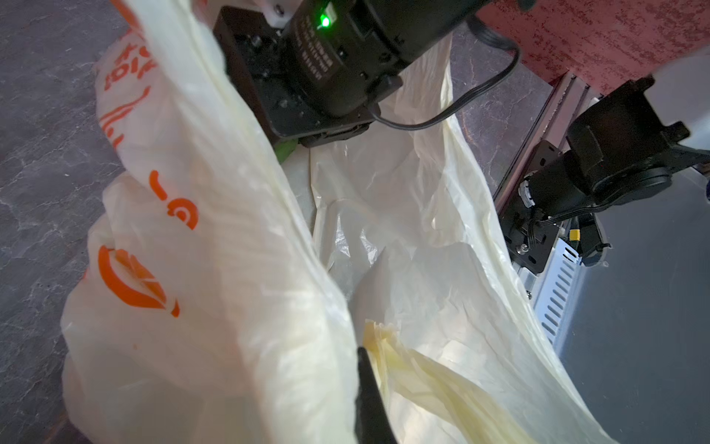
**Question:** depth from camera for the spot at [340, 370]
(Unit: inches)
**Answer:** It's roughly 3.0in from the lens.

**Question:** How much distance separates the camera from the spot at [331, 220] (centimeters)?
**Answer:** It's about 27.3cm away.

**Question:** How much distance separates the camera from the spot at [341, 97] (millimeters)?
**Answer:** 135mm.

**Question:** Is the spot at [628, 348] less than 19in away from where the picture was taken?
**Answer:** yes

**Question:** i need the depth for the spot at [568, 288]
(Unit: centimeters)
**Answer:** 30.7cm or so.

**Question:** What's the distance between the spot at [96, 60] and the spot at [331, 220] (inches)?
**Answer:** 13.0in or so.

